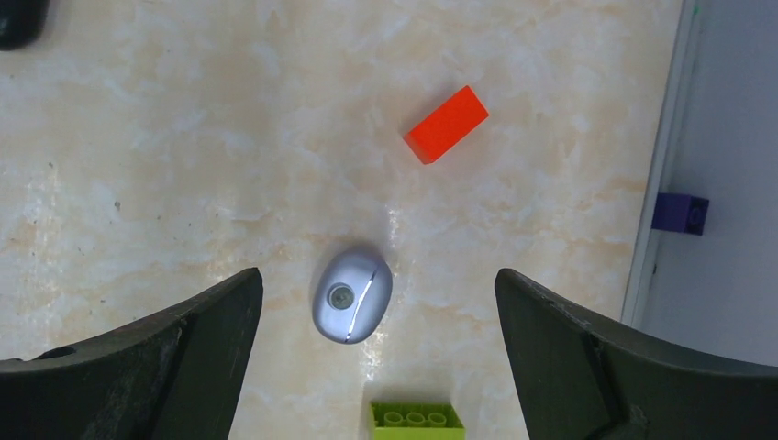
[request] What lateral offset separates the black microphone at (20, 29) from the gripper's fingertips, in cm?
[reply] Left: 20.2 centimetres.
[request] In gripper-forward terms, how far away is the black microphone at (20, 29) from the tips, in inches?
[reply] About 5.7 inches.
